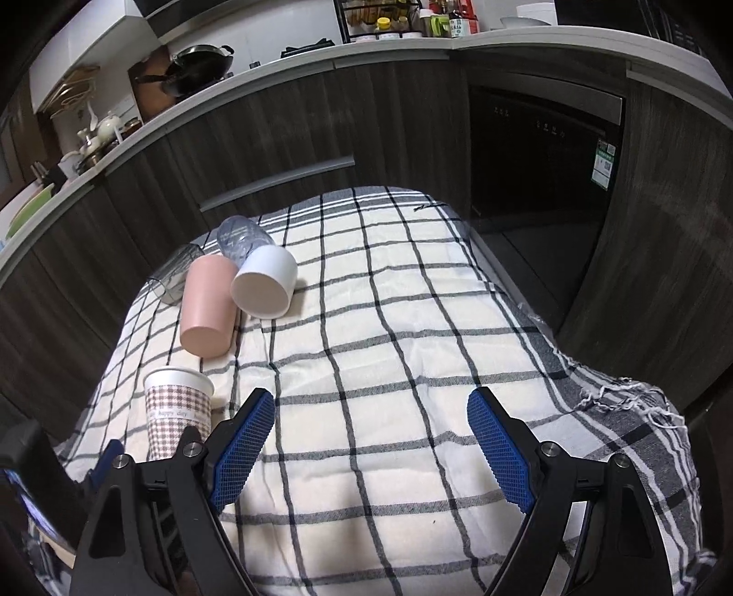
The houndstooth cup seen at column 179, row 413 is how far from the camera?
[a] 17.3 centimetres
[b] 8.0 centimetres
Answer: [a] 17.3 centimetres
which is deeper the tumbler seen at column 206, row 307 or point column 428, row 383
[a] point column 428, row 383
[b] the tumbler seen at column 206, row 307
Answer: [b] the tumbler seen at column 206, row 307
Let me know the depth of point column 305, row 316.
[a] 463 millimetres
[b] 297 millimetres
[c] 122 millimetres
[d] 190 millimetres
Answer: [b] 297 millimetres
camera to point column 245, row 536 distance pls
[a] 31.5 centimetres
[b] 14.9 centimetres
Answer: [b] 14.9 centimetres
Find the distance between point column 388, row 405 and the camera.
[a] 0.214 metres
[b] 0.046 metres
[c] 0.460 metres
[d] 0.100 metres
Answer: [a] 0.214 metres
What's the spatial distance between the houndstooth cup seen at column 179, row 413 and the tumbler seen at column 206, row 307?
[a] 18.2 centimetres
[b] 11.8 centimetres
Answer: [b] 11.8 centimetres
